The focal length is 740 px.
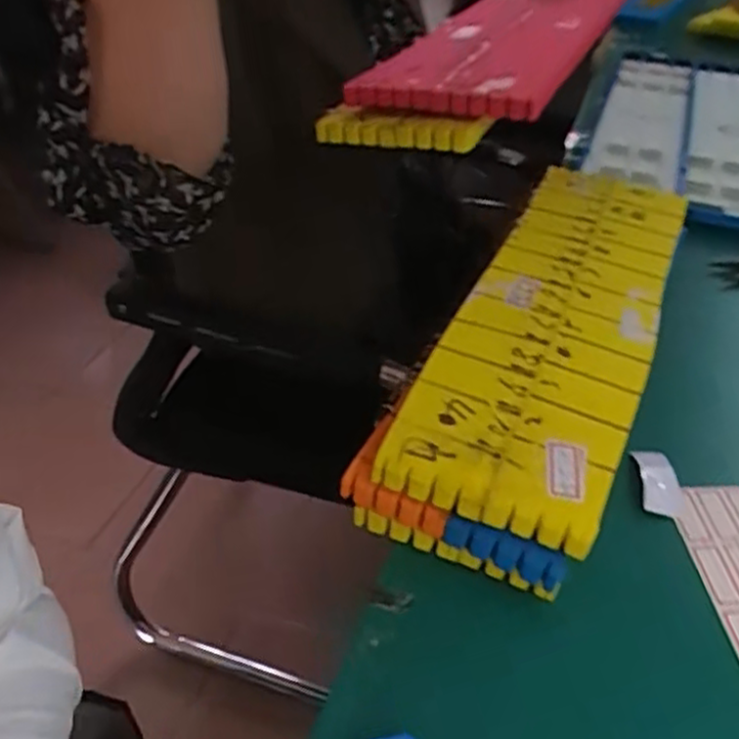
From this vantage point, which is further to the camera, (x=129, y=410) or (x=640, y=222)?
(x=129, y=410)

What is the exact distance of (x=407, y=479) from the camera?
318 millimetres

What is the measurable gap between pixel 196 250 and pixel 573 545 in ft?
1.487

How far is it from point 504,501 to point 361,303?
1.808 feet

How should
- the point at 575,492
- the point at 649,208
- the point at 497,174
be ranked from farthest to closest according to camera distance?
the point at 497,174
the point at 649,208
the point at 575,492

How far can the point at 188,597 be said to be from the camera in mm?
1147

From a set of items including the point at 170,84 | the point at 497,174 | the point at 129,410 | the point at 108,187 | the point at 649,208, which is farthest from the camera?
the point at 497,174

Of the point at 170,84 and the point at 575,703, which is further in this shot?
the point at 170,84

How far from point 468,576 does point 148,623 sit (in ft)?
2.859

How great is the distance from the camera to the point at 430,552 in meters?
0.332

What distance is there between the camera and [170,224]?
0.472 m

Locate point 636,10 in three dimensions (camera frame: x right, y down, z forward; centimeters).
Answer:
(38.9, -52.3, 107.2)

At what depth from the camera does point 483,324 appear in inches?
15.81

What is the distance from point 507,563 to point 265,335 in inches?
17.76

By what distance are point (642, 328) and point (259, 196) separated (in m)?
0.307

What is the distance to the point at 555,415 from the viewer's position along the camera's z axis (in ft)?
1.137

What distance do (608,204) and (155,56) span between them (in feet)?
1.340

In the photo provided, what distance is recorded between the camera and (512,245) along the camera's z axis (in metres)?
0.467

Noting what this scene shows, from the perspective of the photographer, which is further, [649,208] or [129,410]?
[129,410]

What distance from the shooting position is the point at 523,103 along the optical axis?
0.404 m

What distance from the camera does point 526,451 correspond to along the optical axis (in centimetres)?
32.8

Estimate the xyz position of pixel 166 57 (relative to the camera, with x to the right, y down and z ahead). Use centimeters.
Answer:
(-17.5, -27.0, 63.7)

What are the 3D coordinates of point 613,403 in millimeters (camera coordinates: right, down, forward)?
(118, 16, 356)
